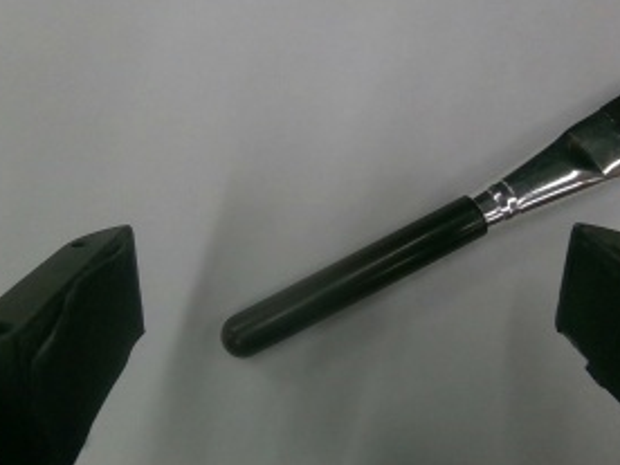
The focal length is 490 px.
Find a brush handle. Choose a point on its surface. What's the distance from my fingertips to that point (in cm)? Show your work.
Where the fingertips would meet: pixel (340, 248), depth: about 11.4 cm
Brush handle: pixel (452, 225), depth: about 12.5 cm
Ahead = object depth - fingertip depth = 12.5 - 11.4 = 1.1 cm
Right of the fingertips: about 3.0 cm
Down from the fingertips: about -0.5 cm
Total distance = sqrt(ahead^2 + right^2 + down^2) = sqrt(1.1^2 + 3.0^2 + (-0.5)^2) = 3.2 cm
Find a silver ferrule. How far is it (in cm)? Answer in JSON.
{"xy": [591, 153], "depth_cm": 12.7}
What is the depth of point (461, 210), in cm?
12.6
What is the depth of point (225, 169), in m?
0.14
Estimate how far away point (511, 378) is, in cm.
13.3
